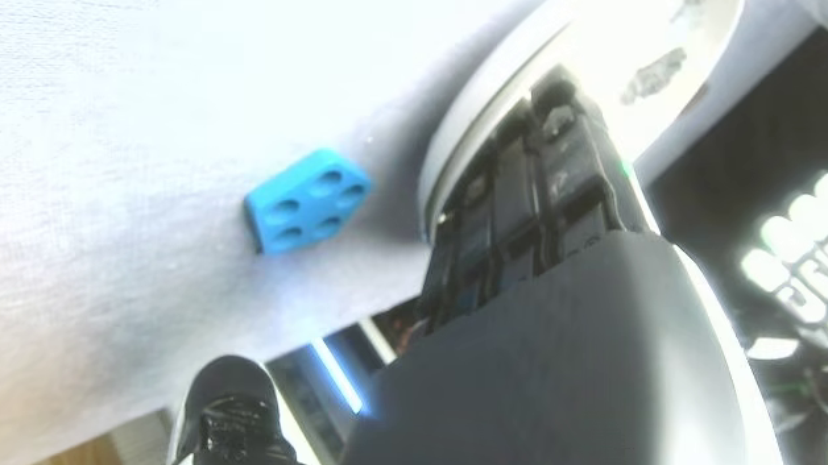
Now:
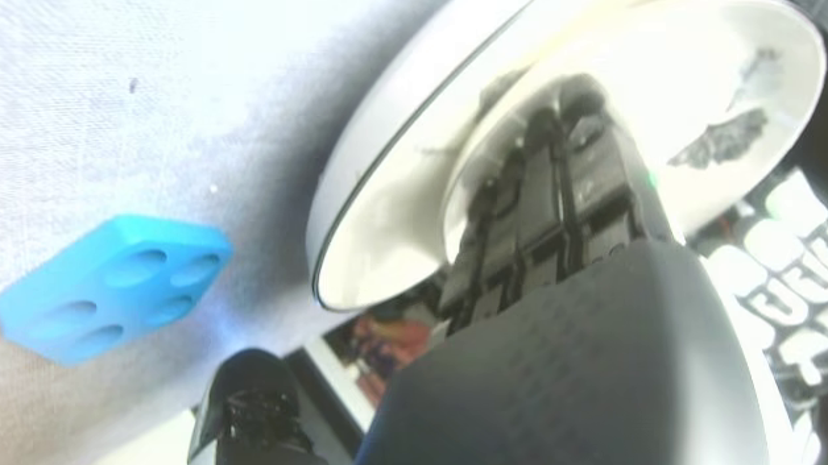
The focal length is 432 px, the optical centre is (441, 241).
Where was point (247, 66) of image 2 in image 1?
[407, 57]
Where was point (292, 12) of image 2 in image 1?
[435, 25]
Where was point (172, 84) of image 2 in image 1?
[371, 65]
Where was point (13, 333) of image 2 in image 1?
[256, 217]
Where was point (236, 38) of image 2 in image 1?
[406, 40]
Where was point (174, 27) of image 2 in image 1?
[381, 31]
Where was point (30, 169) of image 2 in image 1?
[299, 107]
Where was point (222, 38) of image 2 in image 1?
[399, 39]
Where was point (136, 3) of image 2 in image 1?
[369, 18]
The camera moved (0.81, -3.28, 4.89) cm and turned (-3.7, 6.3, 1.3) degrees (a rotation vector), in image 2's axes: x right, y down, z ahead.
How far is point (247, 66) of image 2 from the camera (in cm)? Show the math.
Same point in image 1: (407, 57)
Lens distortion: small
With the camera's turn undone = (407, 57) rotated by (3.7, -6.3, -1.3) degrees = (352, 21)
Parallax in x = 352 − 247 = 105 px
Pixels from centre = 352 − 441 = -89 px
Depth = (focal length × move right − pixels from centre × move ahead) / parallax = (432 × 0.81 − (-89) × 4.89) / 105 = (349.92 − (-435.21)) / 105 = 785.13 / 105 = 7.5 cm
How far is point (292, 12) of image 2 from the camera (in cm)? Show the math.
Same point in image 1: (435, 25)
Lens distortion: small
With the camera's turn undone = (435, 25) rotated by (3.7, -6.3, -1.3) degrees = (381, -12)
Parallax in x = 381 − 292 = 89 px
Pixels from centre = 381 − 441 = -60 px
Depth = (focal length × move right − pixels from centre × move ahead) / parallax = (432 × 0.81 − (-60) × 4.89) / 89 = (349.92 − (-293.4)) / 89 = 643.32 / 89 = 7.2 cm
